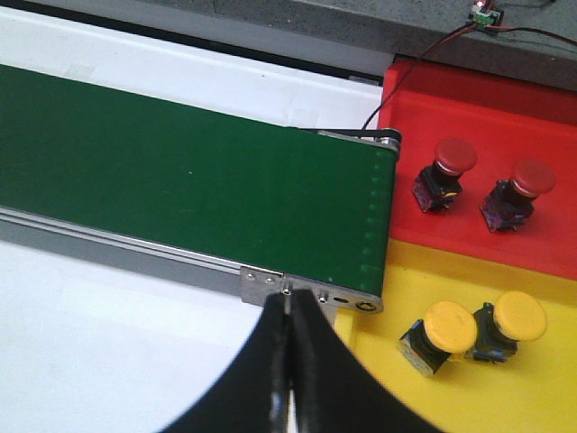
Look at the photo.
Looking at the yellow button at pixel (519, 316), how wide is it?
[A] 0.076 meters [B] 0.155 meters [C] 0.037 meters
C
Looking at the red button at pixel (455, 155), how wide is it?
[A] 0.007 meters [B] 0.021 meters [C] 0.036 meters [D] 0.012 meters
C
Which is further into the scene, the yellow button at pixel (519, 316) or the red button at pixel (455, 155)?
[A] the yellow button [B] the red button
B
